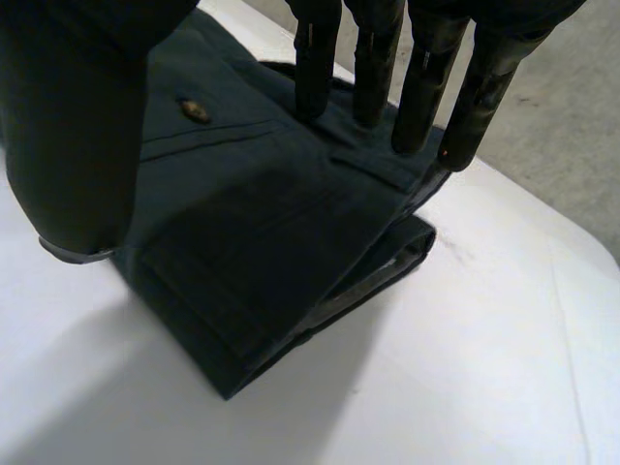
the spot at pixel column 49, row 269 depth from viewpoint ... 0.145 metres
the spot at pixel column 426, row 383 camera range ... 0.189 metres
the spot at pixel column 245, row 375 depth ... 0.139 metres
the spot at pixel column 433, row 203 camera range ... 0.363 metres
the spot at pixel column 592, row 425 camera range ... 0.225 metres
